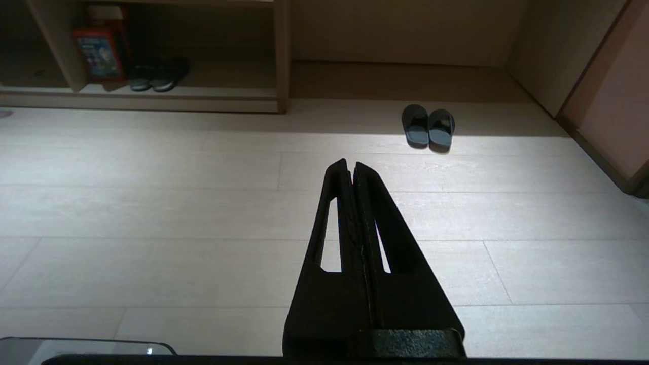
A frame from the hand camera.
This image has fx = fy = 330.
- How far back from the lens is the point at (593,39)? [cm] Round it. Write numbers in words.
- One hundred twenty-one centimetres.
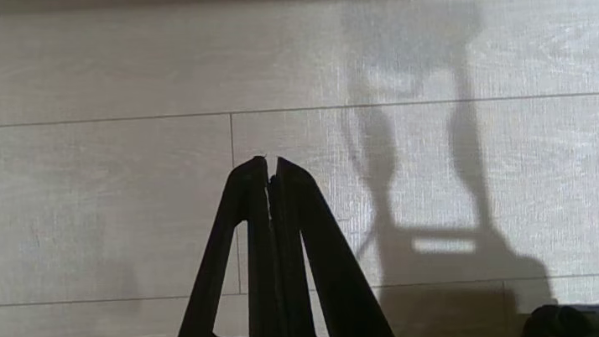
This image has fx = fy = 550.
- How far back from the lens is the point at (500,15)? [cm] Round it. Write numbers in words.
- Sixty-four centimetres.
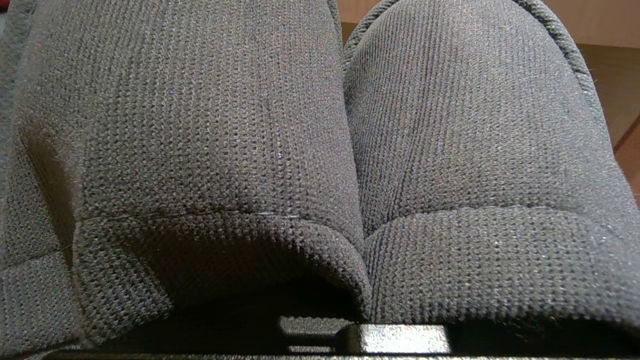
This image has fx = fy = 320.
- How far back from the lens is the point at (637,156)? [cm] Round it. Write numbers in words.
- Eighty centimetres.
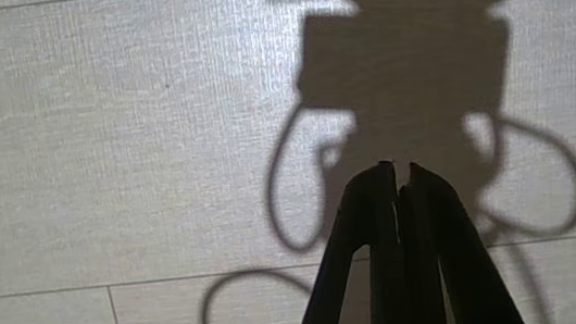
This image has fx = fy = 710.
- How far back from the lens is the point at (264,132)? [cm] Round it. Write numbers in words.
- Forty-eight centimetres.
